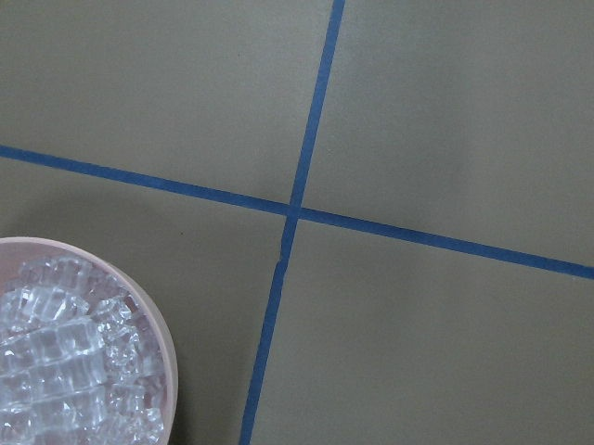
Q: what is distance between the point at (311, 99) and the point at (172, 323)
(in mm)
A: 227
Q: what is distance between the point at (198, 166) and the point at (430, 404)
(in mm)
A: 280
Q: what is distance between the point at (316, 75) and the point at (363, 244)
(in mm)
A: 154
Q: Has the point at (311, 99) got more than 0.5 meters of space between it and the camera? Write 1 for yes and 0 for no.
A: 0
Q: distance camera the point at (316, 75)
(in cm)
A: 37.9
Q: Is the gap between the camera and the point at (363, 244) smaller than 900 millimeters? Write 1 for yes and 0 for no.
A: 1
